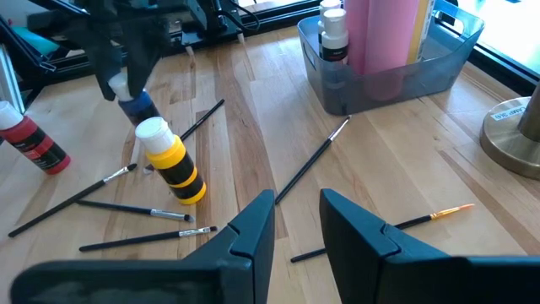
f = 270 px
The pink bottle located at (x=357, y=59), as compared with the thin brush located at (x=175, y=235), is found further to the right in the image.
The yellow striped bottle located at (x=167, y=155) is placed, relative to the pink bottle located at (x=357, y=59), to the left in this shot.
Seen from the camera, the offset of the white cap located at (x=154, y=134) from the pink bottle located at (x=357, y=59) is 204 mm to the left, 102 mm down and 115 mm back.
Toward the pink bottle located at (x=357, y=59), the thin brush located at (x=175, y=235) must move in the image in this vertical direction: up.
